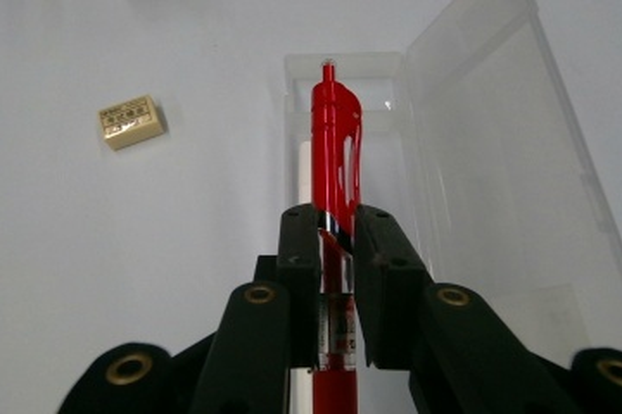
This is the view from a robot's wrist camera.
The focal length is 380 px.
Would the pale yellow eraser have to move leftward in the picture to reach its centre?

No

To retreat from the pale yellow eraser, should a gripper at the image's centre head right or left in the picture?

Right

